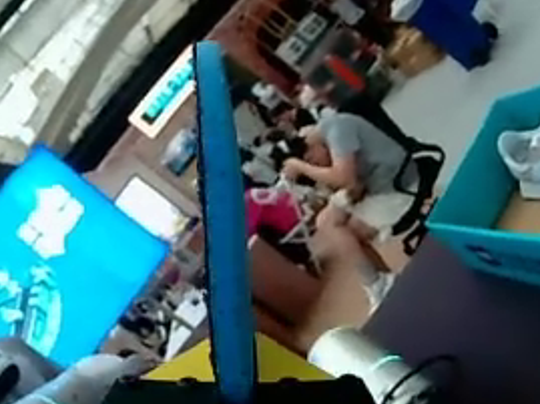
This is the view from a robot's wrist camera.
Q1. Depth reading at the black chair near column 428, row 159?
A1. about 76.4 inches

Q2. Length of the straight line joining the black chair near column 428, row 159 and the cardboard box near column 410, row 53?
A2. about 112.9 inches

